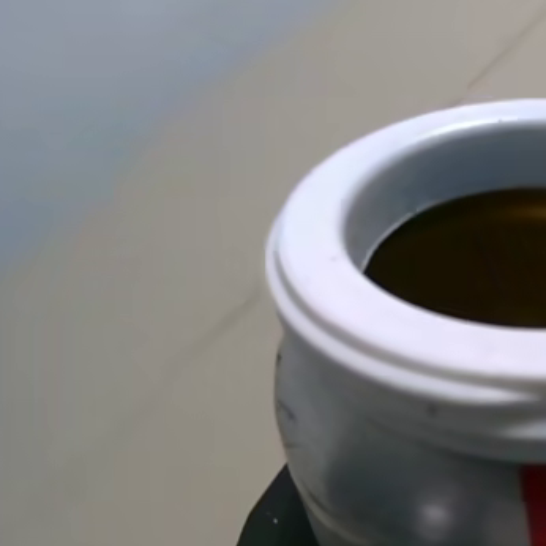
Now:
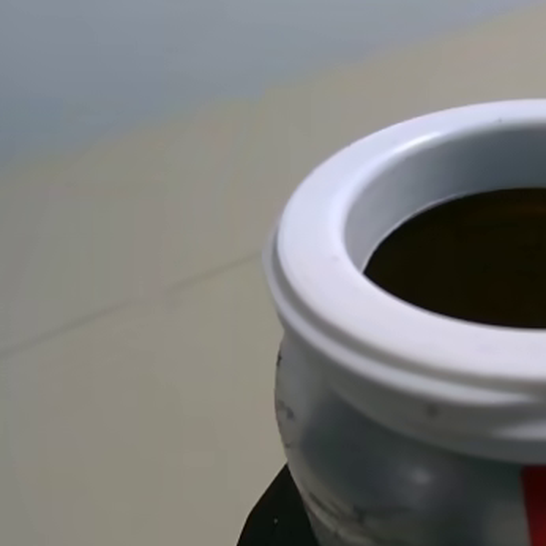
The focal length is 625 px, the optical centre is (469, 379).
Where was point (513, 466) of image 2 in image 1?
on the gripper
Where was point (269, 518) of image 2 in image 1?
on the gripper
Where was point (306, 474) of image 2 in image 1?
on the gripper
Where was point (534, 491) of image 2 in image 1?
on the gripper
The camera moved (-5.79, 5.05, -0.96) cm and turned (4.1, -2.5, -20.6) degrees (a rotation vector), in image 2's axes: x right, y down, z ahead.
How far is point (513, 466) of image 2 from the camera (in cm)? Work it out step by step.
Same point in image 1: it moves with the camera, so can't triangulate
Depth by eye ~ 5.6 cm
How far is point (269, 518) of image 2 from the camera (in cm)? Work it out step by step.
Same point in image 1: it moves with the camera, so can't triangulate
Depth by eye ~ 8.5 cm
